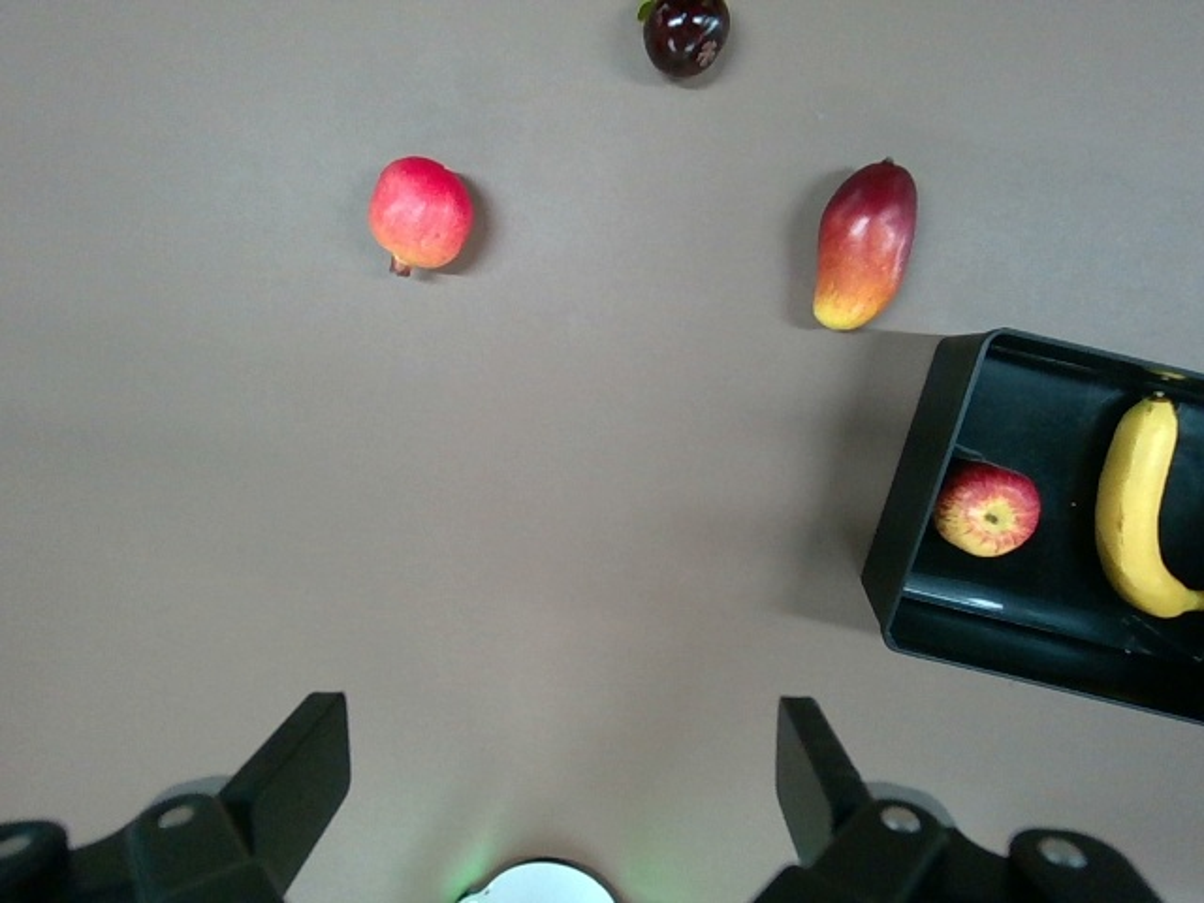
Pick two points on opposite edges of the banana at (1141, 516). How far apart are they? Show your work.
True span ≈ 16.9 cm
Endpoints: (1126, 413), (1156, 616)
Span in pixels = √((1156 - 1126)² + (616 - 413)²) = 205 px
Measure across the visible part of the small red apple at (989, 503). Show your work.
True span ≈ 6.8 cm
Endpoints: (975, 553), (1000, 466)
Span in pixels = √((1000 - 975)² + (553 - 466)²) = 91 px
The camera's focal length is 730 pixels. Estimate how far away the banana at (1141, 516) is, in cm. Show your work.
Distance from the camera = focal length × true span / span in pixels = 730 × 16.9 / 205 = 60.2 cm
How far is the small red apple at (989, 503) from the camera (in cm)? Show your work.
Distance from the camera = focal length × true span / span in pixels = 730 × 6.8 / 91 = 54.5 cm
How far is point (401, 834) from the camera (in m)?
0.722
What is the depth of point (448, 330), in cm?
60.8
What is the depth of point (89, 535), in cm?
67.2
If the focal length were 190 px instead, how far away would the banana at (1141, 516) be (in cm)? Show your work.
Distance from the camera = focal length × true span / span in pixels = 190 × 16.9 / 205 = 15.7 cm
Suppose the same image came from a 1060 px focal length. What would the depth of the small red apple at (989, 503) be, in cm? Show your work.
Distance from the camera = focal length × true span / span in pixels = 1060 × 6.8 / 91 = 79.2 cm
